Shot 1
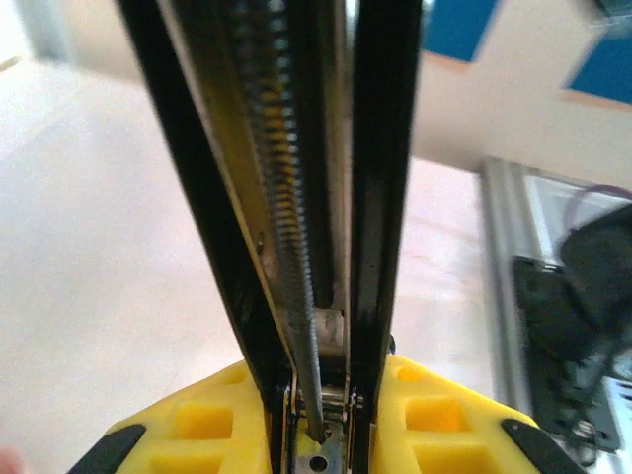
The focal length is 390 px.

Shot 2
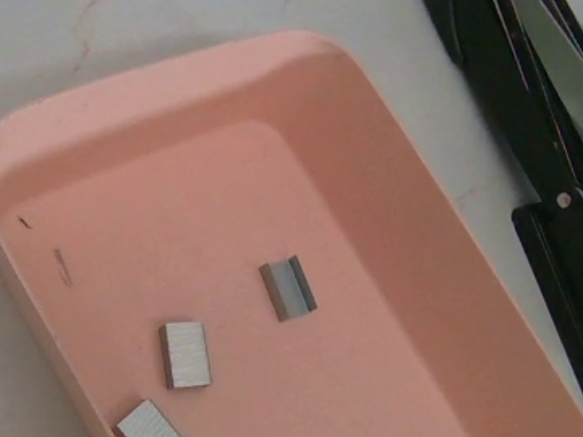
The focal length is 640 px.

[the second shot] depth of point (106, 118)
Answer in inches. 6.9 in
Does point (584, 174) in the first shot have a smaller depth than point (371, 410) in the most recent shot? No
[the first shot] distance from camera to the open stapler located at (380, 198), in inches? 2.0 in
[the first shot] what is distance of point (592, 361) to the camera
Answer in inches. 14.3 in
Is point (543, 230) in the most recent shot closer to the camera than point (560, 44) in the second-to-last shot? Yes
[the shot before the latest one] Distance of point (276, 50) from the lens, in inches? 1.5 in
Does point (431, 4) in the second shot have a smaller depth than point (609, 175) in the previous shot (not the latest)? Yes
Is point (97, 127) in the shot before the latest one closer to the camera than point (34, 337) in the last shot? No
